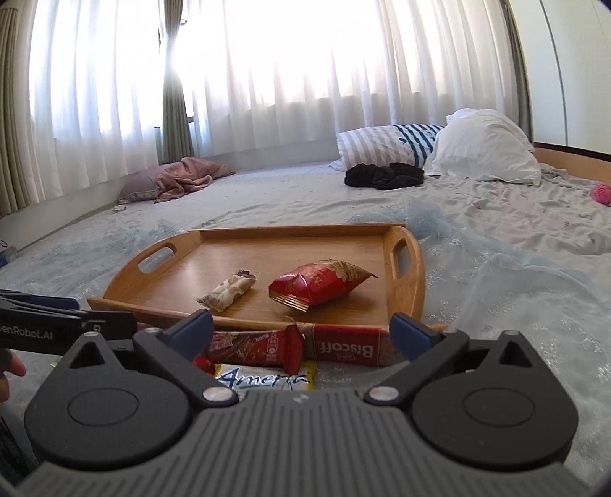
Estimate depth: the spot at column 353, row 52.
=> About 141.0 cm from the camera.
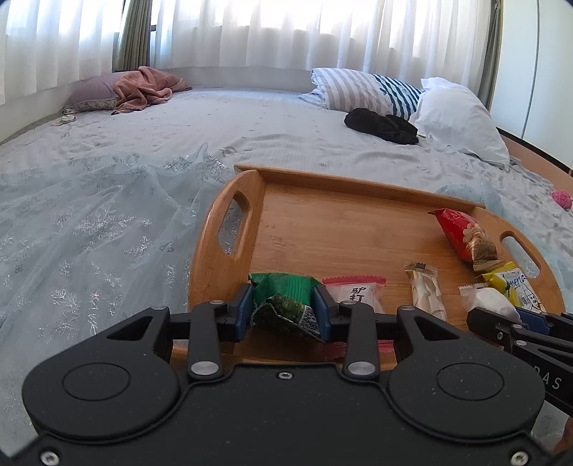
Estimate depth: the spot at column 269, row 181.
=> About 31.9 cm from the camera.
